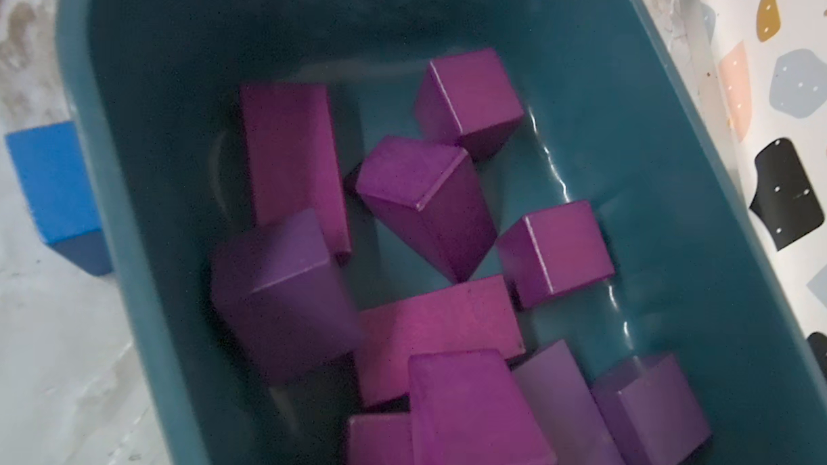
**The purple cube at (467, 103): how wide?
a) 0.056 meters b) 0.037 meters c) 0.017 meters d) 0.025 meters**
b

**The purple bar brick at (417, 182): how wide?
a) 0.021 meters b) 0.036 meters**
b

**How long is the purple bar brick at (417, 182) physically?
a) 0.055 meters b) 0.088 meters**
a

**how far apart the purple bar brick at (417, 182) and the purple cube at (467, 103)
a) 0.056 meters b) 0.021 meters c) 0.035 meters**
c

